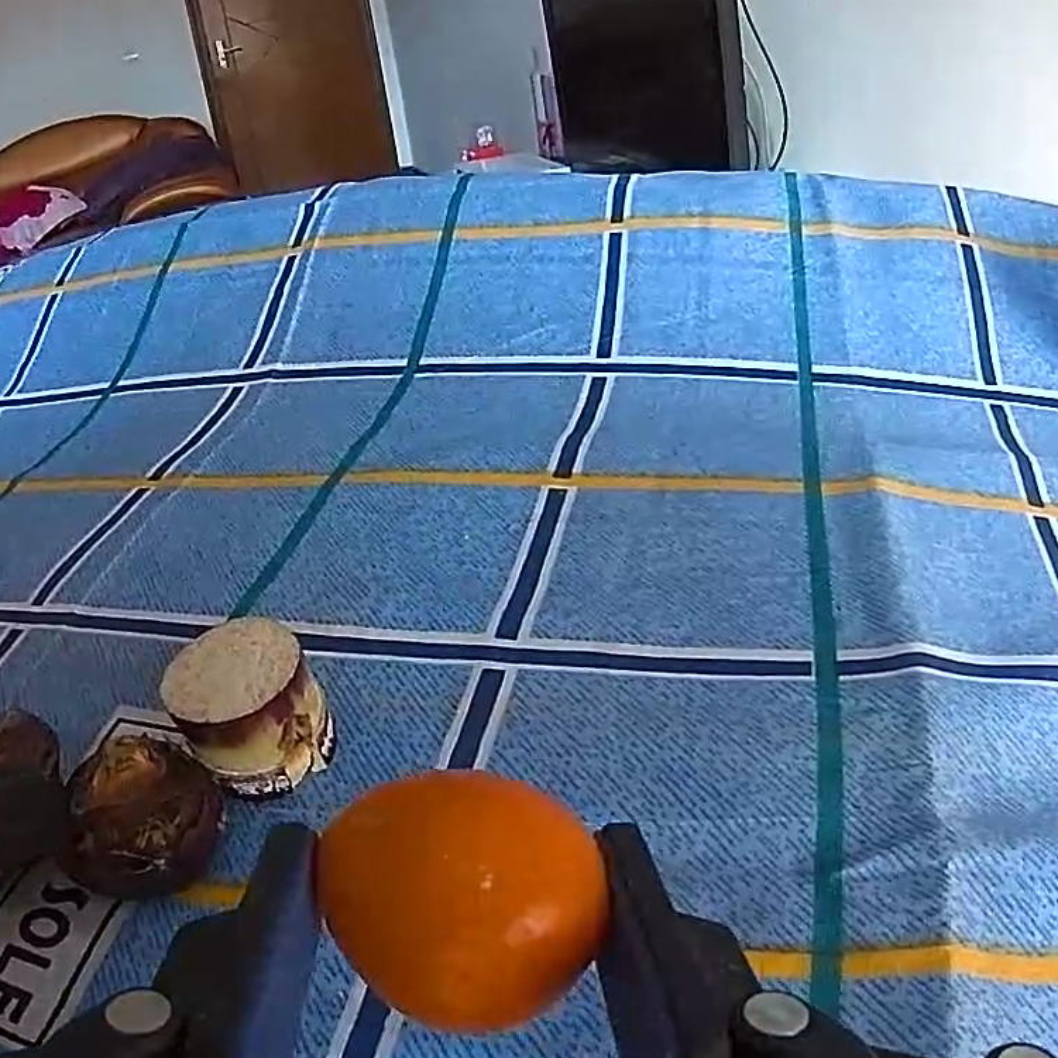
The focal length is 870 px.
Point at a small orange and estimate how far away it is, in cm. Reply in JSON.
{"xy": [464, 889], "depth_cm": 9.8}
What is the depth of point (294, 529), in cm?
27.3
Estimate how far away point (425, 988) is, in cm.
9.7
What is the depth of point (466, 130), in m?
3.111
